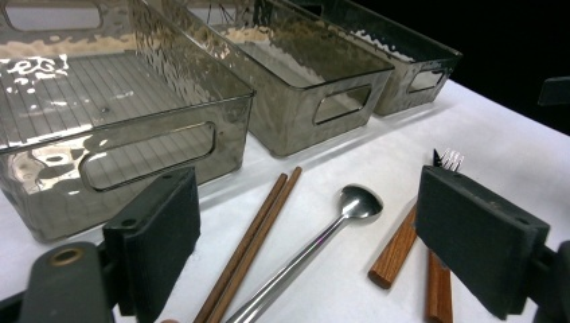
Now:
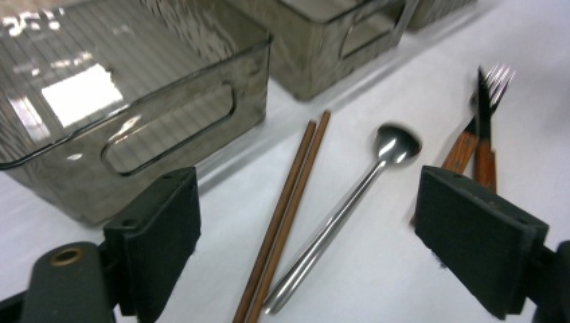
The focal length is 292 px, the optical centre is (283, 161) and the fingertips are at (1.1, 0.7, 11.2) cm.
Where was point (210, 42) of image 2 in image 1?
[202, 98]
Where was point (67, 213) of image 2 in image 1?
[26, 222]
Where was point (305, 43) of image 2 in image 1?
[284, 105]
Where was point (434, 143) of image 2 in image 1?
[394, 207]
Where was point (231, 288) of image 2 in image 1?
[179, 320]
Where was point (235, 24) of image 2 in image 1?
[226, 84]
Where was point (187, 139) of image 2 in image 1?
[163, 169]
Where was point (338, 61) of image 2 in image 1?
[311, 125]
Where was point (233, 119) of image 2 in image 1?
[210, 160]
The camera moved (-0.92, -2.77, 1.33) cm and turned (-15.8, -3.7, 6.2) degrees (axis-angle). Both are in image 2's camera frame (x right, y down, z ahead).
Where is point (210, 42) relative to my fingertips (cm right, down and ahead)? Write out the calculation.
In image 1: (202, 98)
Lens distortion: small
Without the rotation = (202, 98) rotated by (15.8, 3.7, -6.2) degrees = (204, 17)
Disparity in y = 17 - 42 = -25 px
Pixels from centre = 17 - 161 = -144 px
Depth = (focal length · move down - pixels from centre · move ahead) / disparity = (292 · (-2.77) - (-144) · 1.33) / (-25) = (-808.84 - (-191.52)) / (-25) = -617.32 / (-25) = 24.7 cm
Right of the camera = (x - centre x) · depth / focal length = (210 - 283) · 24.7 / 292 = -6.2 cm
Down from the camera = (y - centre y) · depth / focal length = (42 - 161) · 24.7 / 292 = -10.1 cm
Offset = (right, down, depth) - fingertips = (-6.2, -10.1, 24.7) - (1.1, 0.7, 11.2) = (-7.3, -10.8, 13.5) cm
Between the fingers? no
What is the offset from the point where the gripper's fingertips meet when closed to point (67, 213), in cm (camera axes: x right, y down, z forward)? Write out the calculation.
In image 1: (26, 222)
Lens distortion: small
Without the rotation = (26, 222) rotated by (15.8, 3.7, -6.2) degrees = (68, 164)
Disparity in y = 164 - 213 = -49 px
Pixels from centre = 164 - 161 = 3 px
Depth = (focal length · move down - pixels from centre · move ahead) / disparity = (292 · (-2.77) - 3 · 1.33) / (-49) = (-808.84 - 3.99) / (-49) = -812.83 / (-49) = 16.6 cm
Right of the camera = (x - centre x) · depth / focal length = (67 - 283) · 16.6 / 292 = -12.3 cm
Down from the camera = (y - centre y) · depth / focal length = (213 - 161) · 16.6 / 292 = 3.0 cm
Offset = (right, down, depth) - fingertips = (-12.3, 3.0, 16.6) - (1.1, 0.7, 11.2) = (-13.4, 2.3, 5.4) cm
Between the fingers? no
